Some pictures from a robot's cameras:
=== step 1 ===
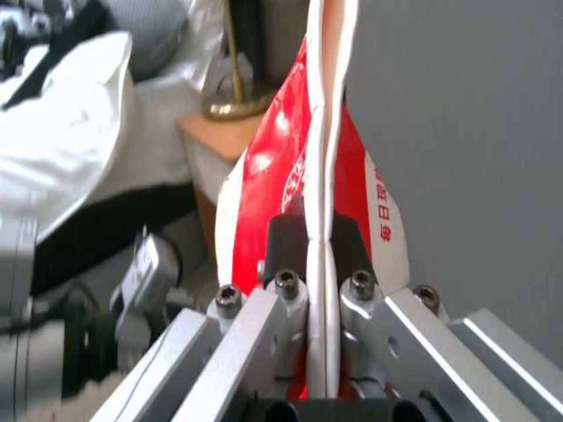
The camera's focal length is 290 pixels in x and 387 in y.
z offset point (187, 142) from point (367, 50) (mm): 229
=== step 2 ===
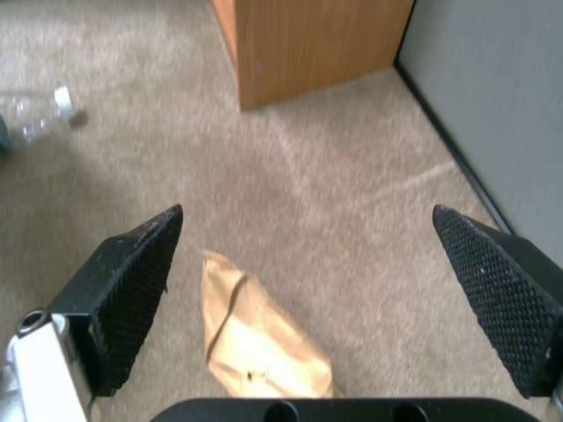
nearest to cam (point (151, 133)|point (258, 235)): point (258, 235)
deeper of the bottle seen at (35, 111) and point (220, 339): bottle seen at (35, 111)
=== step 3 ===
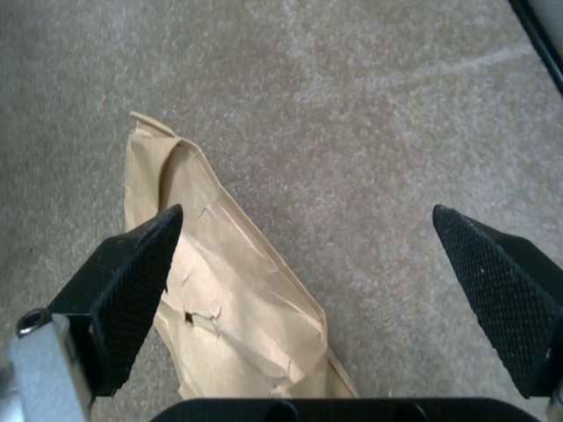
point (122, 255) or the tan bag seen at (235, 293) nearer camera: point (122, 255)
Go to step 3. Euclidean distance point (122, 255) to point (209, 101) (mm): 205
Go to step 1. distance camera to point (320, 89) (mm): 120
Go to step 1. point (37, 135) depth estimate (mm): 708
